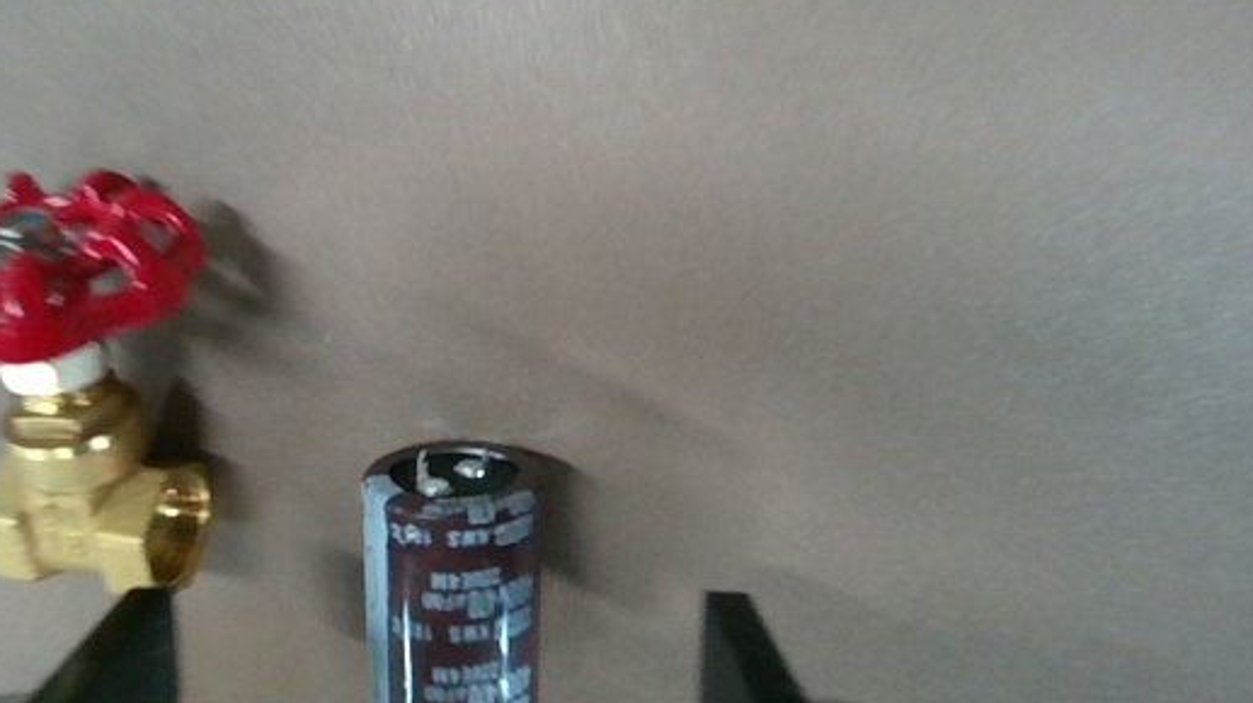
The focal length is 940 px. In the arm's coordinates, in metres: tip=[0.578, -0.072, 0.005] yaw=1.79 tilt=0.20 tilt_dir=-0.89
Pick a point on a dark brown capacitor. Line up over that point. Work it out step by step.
Dark brown capacitor: at (459, 602)
Going straight down, the gripper lands at: (438, 646)
Error right in the picture ~ 0.008 m
Error up in the picture ~ 0.017 m
Picture right, in the arm's axes = (cos(yaw), sin(yaw)) = (cos(1.79), sin(1.79)) = (-0.217, 0.976)
Picture up, in the arm's axes = (-sin(yaw), cos(yaw)) = (-0.976, -0.217)
Move = error right * picture right + error up * picture up = 0.008 * (-0.217, 0.976) + 0.017 * (-0.976, -0.217) = (-0.018, 0.004) m
Goal = tip + move = (0.578, -0.072) + (-0.018, 0.004) = (0.560, -0.068) m
Distance to move = sqrt((-0.018)**2 + 0.004**2) = 0.018 m
Already lined up (within 0.02 m)? 0.018 < 0.02, so yes
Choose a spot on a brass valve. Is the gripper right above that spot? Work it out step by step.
Brass valve: at (42, 355)
Going straight down, the gripper lands at: (438, 646)
Error right in the picture ~ -0.048 m
Error up in the picture ~ 0.059 m
Picture right, in the arm's axes = (cos(yaw), sin(yaw)) = (cos(1.79), sin(1.79)) = (-0.217, 0.976)
Picture up, in the arm's axes = (-sin(yaw), cos(yaw)) = (-0.976, -0.217)
Move = error right * picture right + error up * picture up = -0.048 * (-0.217, 0.976) + 0.059 * (-0.976, -0.217) = (-0.047, -0.060) m
Goal = tip + move = (0.578, -0.072) + (-0.047, -0.060) = (0.531, -0.132) m
Distance to move = sqrt((-0.047)**2 + (-0.060)**2) = 0.076 m
Lined up (within 0.02 m)? 0.076 >= 0.02, so no
